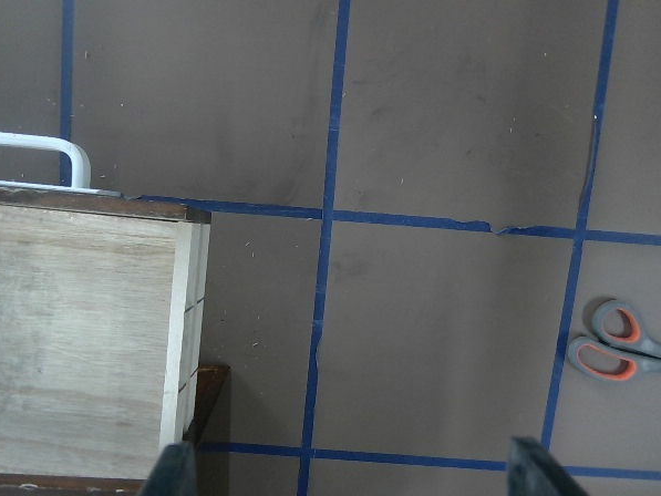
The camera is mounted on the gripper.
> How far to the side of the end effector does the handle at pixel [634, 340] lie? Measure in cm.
Roughly 29.7 centimeters to the right for the handle at pixel [634, 340].
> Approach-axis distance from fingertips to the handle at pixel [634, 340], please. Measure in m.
0.330 meters.
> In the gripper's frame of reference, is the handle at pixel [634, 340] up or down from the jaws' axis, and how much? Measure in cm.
The TCP, moving up or down in the gripper's own frame to center on the handle at pixel [634, 340], needs to go 4.6 centimeters down.
